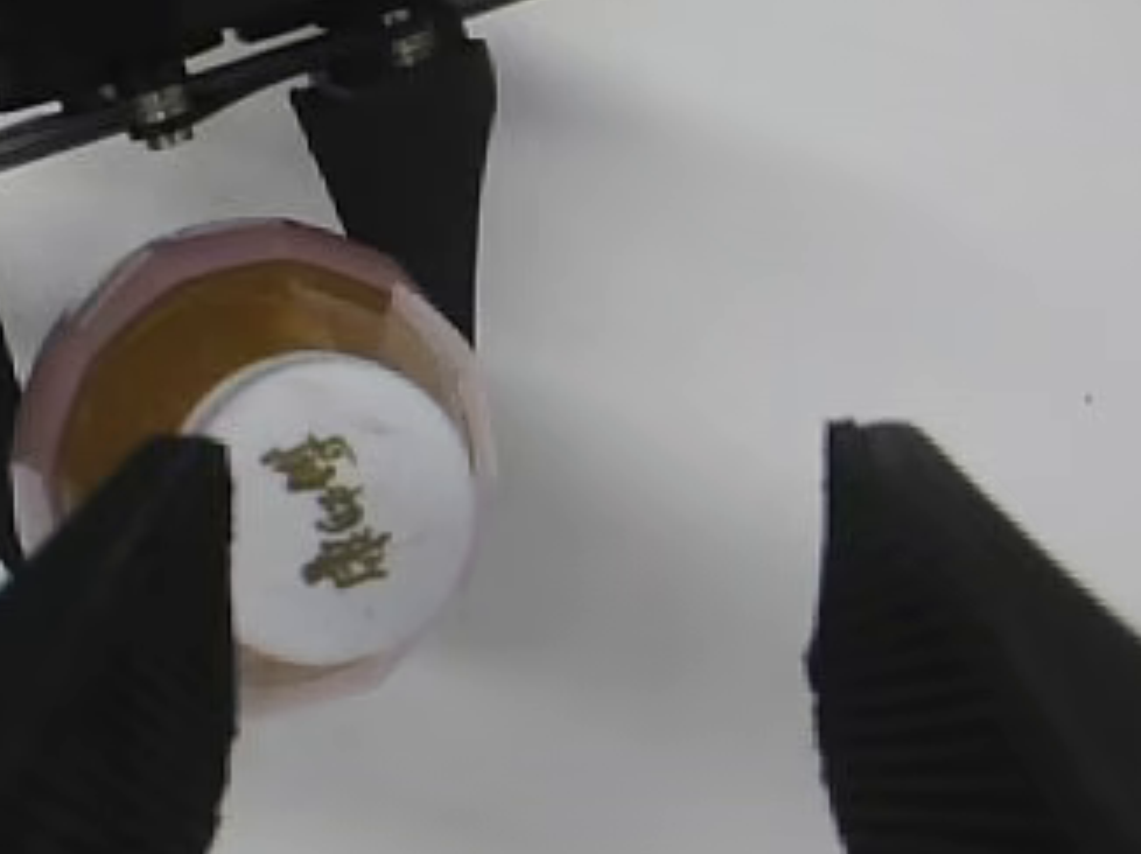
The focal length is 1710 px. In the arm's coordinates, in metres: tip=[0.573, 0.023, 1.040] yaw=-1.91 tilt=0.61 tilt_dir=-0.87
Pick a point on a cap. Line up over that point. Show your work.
Cap: at (334, 526)
Where the gripper would land: (376, 499)
Offset right in the image ≈ -0.004 m
Offset up in the image ≈ -0.003 m
Image right, in the arm's axes = (cos(yaw), sin(yaw)) = (cos(-1.91), sin(-1.91)) = (-0.333, -0.943)
Image up, in the arm's axes = (-sin(yaw), cos(yaw)) = (0.943, -0.333)
Move = offset right × image right + offset up × image up = -0.004 × (-0.333, -0.943) + (-0.003) × (0.943, -0.333) = (-0.001, 0.005) m
New position = tip + move = (0.573, 0.023) + (-0.001, 0.005) = (0.572, 0.028) m
Distance to move = √((-0.001)² + 0.005²) = 0.005 m
Lined up before the move (within 0.02 m)? 0.005 < 0.02, so yes
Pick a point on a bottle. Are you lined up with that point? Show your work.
Bottle: at (127, 376)
Where the gripper would land: (376, 499)
Offset right in the image ≈ -0.018 m
Offset up in the image ≈ 0.011 m
Image right, in the arm's axes = (cos(yaw), sin(yaw)) = (cos(-1.91), sin(-1.91)) = (-0.333, -0.943)
Image up, in the arm's axes = (-sin(yaw), cos(yaw)) = (0.943, -0.333)
Move = offset right × image right + offset up × image up = -0.018 × (-0.333, -0.943) + 0.011 × (0.943, -0.333) = (0.016, 0.013) m
New position = tip + move = (0.573, 0.023) + (0.016, 0.013) = (0.589, 0.036) m
Distance to move = √(0.016² + 0.013²) = 0.021 m
Lined up (within 0.02 m)? 0.021 ≥ 0.02, so no
